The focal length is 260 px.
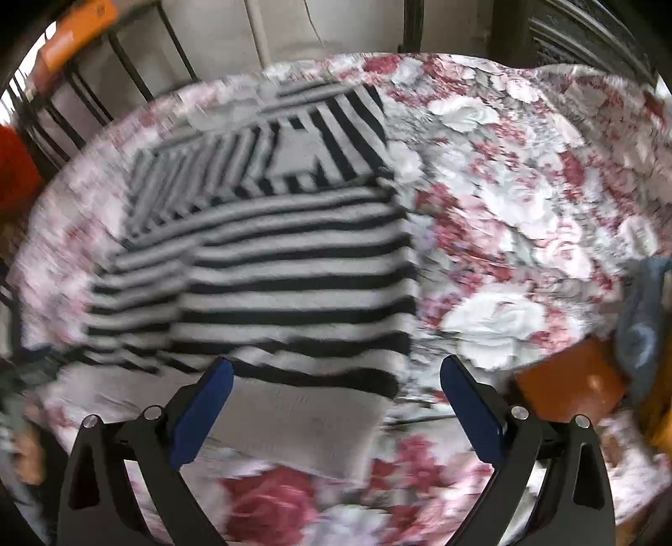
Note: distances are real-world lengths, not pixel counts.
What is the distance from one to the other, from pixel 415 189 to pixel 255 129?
0.233m

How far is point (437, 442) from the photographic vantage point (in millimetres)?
133

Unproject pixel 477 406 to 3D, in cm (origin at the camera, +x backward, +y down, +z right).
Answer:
(-7.3, 4.2, 4.9)

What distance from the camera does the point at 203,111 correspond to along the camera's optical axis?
0.324 m

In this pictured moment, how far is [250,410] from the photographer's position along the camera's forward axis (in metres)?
0.154

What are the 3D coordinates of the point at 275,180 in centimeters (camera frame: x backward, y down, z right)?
(-26.6, -11.7, -6.9)

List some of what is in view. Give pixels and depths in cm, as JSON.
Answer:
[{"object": "hem", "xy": [293, 424], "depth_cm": 14.1}]

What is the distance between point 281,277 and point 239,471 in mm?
160

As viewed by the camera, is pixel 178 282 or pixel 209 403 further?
pixel 178 282

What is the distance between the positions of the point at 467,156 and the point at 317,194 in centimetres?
18.4

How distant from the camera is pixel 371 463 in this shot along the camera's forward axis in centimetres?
12.6

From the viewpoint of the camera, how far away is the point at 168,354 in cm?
20.7

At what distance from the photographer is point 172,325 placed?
8.35 inches

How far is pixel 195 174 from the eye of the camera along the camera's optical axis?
0.946 feet

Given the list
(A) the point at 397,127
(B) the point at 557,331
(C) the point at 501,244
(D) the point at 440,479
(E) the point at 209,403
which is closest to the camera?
(E) the point at 209,403

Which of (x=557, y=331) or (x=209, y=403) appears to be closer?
(x=209, y=403)

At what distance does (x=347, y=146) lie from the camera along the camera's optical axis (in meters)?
0.265

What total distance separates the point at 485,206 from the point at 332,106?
0.779ft
